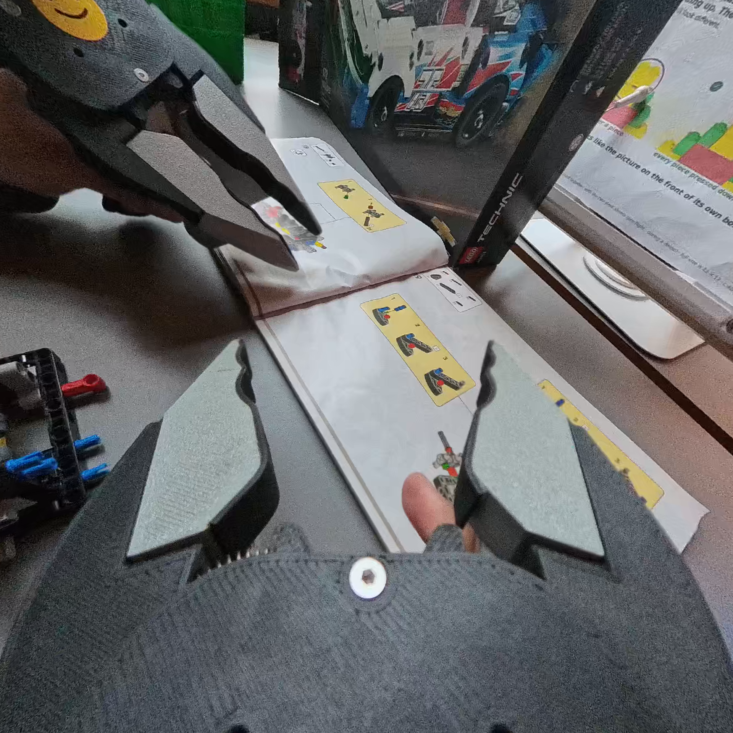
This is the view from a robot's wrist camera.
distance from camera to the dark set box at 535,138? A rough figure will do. ~214 mm
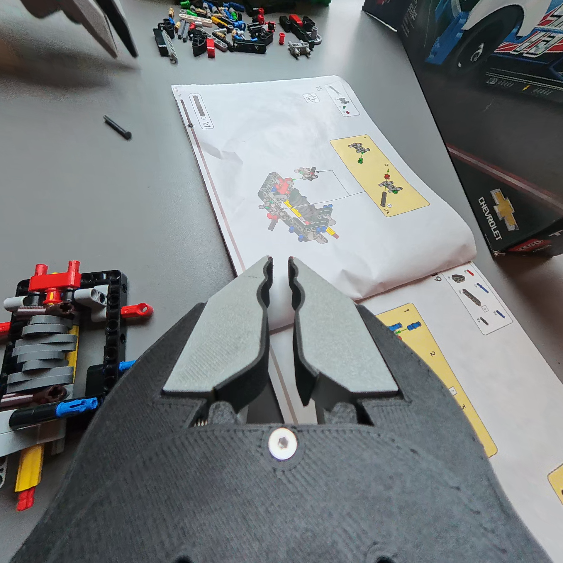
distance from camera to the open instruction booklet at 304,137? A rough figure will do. ~235 mm
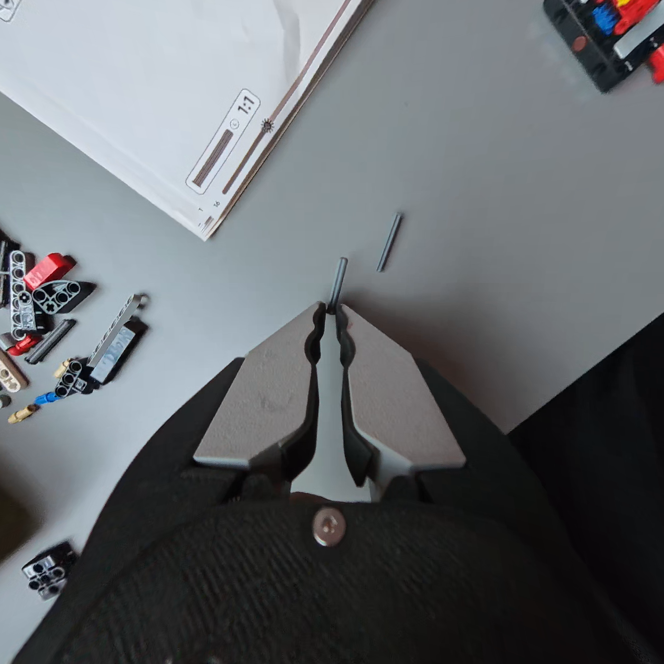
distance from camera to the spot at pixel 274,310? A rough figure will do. ~157 mm
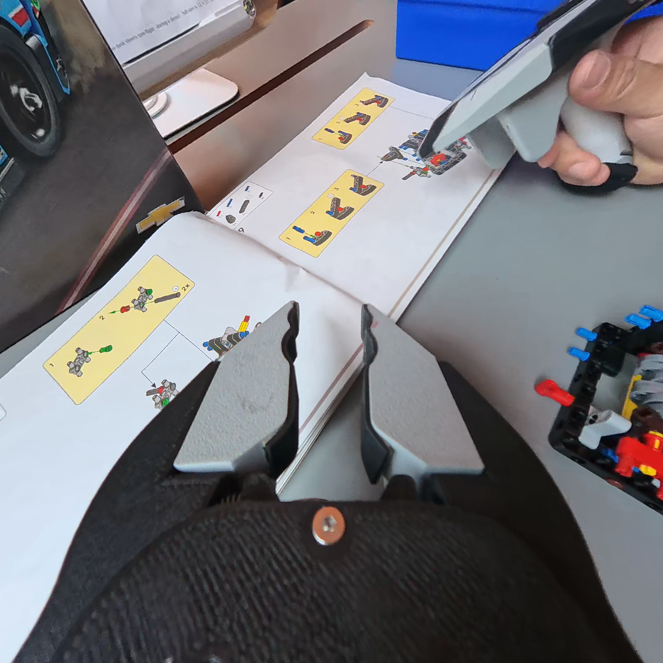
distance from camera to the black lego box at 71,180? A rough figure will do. ~174 mm
